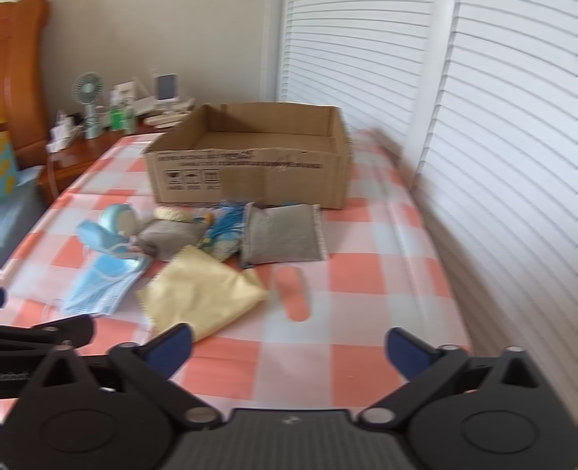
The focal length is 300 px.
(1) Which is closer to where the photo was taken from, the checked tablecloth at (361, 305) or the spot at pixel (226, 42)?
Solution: the checked tablecloth at (361, 305)
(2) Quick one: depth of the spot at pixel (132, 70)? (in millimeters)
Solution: 856 mm
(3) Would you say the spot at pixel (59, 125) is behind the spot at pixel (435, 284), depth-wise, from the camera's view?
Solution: yes
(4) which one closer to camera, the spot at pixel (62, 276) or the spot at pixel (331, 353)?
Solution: the spot at pixel (331, 353)
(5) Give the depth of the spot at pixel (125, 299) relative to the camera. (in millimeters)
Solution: 256 mm
